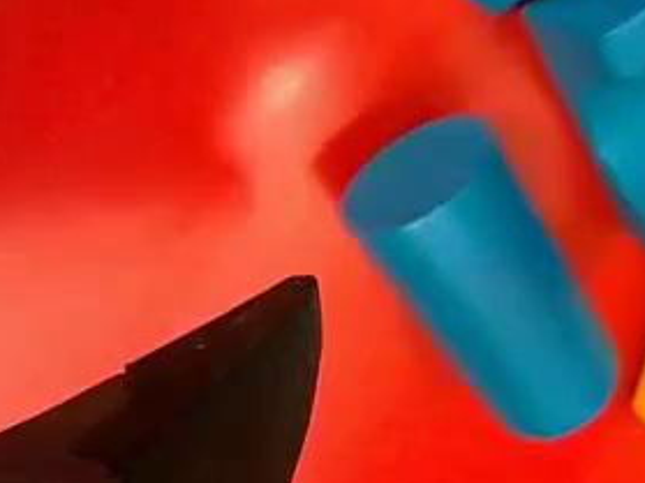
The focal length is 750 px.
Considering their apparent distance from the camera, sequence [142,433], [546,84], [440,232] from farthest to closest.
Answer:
[546,84], [440,232], [142,433]

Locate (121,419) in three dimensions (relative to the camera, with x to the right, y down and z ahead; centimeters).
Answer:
(-1.7, 1.5, 7.1)

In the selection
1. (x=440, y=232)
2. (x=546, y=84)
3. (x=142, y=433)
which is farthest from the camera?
(x=546, y=84)

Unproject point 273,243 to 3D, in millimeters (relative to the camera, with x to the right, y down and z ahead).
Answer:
(-9, 0, 149)

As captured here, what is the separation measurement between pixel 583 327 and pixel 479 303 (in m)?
0.03

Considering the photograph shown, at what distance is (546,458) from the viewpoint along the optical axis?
0.19 m

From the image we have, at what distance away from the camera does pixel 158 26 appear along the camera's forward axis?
12.8 cm

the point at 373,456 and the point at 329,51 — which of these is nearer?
the point at 329,51

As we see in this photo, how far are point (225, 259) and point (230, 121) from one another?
27mm

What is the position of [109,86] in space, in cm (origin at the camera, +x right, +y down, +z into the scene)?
(-3.4, -2.6, 13.1)

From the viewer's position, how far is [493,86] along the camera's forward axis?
14.6 cm

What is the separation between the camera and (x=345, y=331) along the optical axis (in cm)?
16.2

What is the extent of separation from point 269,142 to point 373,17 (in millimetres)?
30

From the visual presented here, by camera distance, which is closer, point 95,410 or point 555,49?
point 95,410

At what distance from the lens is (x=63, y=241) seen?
14.0cm

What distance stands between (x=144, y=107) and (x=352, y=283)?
53 mm

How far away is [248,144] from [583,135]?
6.6 centimetres

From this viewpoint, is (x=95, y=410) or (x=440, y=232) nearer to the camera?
(x=95, y=410)

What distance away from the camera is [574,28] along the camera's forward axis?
4.86 inches

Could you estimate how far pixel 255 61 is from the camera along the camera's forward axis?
13.4 centimetres

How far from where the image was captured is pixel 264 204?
0.15m

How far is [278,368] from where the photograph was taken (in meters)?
0.09

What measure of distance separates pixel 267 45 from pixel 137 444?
8.4 centimetres
